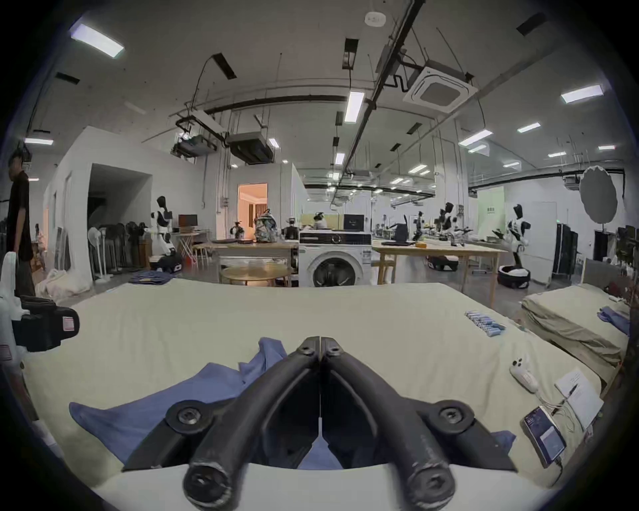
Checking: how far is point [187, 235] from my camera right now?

12.8 ft.

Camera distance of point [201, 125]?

11.3 ft.

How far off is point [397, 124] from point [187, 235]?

27.5 ft.

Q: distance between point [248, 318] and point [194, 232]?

16.2 ft.

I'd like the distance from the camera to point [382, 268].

5.3 ft.

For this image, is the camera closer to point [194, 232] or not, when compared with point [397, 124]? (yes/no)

Yes.

